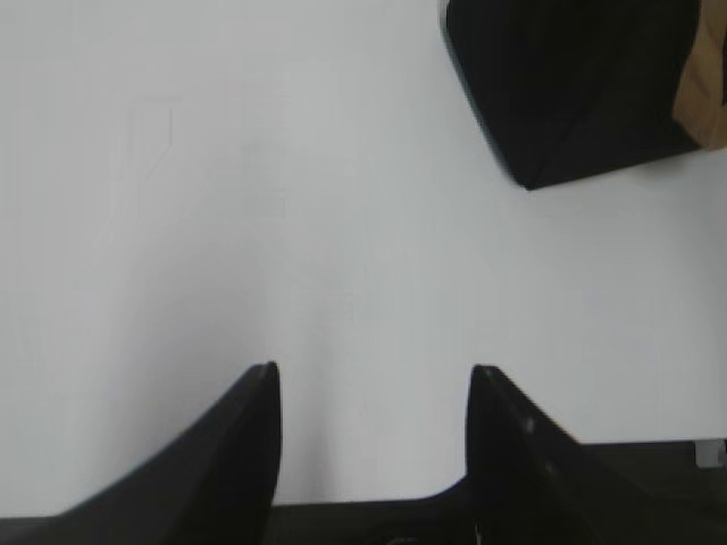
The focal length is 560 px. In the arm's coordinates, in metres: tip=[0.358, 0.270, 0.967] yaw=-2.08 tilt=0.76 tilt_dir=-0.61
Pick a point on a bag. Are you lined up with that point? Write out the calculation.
Bag: pixel (568, 92)
Spot straight below the gripper: (334, 458)
Gap right in the image ≈ 0.111 m
Gap up in the image ≈ 0.175 m
Image right, in the arm's axes = (cos(yaw), sin(yaw)) = (cos(-2.08), sin(-2.08)) = (-0.487, -0.873)
Image up, in the arm's axes = (-sin(yaw), cos(yaw)) = (0.873, -0.487)
Move = gap right × image right + gap up × image up = 0.111 × (-0.487, -0.873) + 0.175 × (0.873, -0.487) = (0.099, -0.182) m
Goal = tip + move = (0.358, 0.270) + (0.099, -0.182) = (0.457, 0.088) m
Distance to move = √(0.099² + (-0.182)²) = 0.207 m
Lined up (within 0.02 m)? 0.207 ≥ 0.02, so no
